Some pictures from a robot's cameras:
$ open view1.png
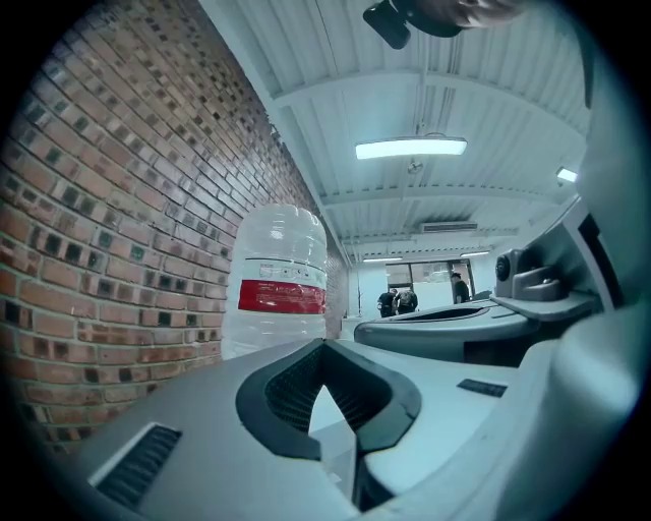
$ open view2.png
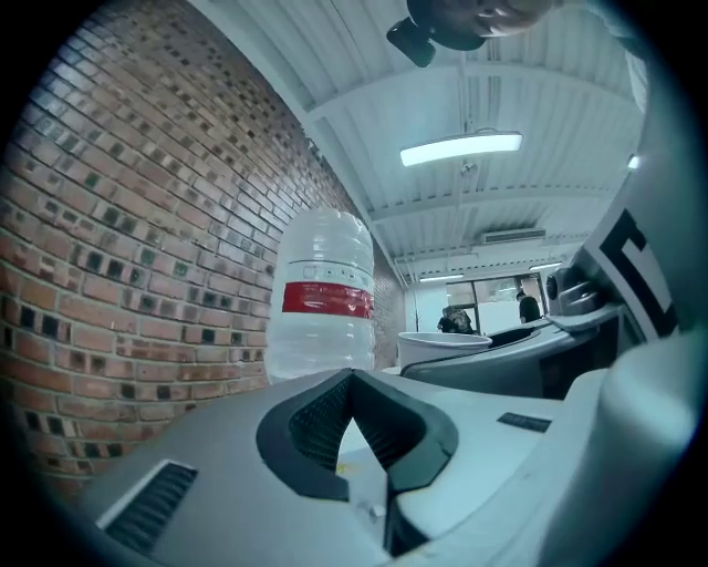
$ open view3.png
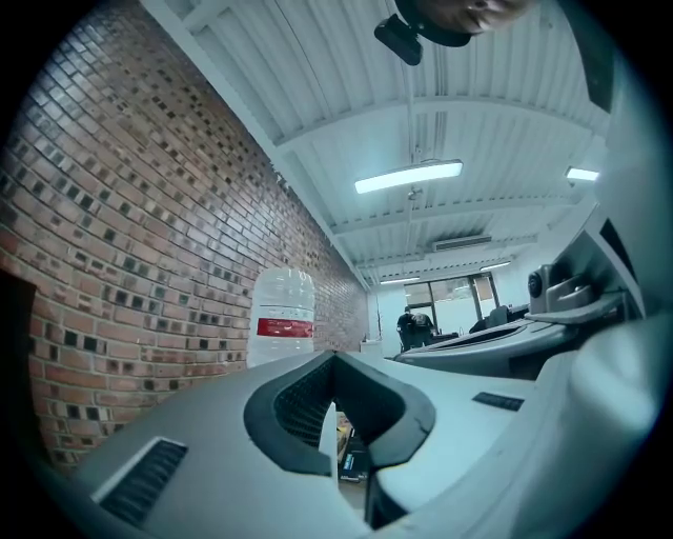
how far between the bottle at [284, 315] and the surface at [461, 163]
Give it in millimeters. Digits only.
1961
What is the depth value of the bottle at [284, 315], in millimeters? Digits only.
478
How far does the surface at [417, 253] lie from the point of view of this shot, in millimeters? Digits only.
3525
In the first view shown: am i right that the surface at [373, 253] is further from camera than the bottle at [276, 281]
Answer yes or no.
yes
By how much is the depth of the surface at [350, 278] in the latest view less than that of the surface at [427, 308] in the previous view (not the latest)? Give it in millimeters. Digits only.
812
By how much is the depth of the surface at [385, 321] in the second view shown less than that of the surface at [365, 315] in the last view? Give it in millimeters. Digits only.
1994
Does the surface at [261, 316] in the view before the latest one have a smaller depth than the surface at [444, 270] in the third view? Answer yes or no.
yes
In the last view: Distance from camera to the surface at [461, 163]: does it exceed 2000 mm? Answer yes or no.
no
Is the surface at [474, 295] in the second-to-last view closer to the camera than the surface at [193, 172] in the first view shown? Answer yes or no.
no
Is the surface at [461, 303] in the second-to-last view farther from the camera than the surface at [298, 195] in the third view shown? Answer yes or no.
yes
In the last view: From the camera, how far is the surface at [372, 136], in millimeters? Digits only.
1400
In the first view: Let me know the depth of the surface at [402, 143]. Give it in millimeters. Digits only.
1166
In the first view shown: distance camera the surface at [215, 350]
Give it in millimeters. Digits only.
496
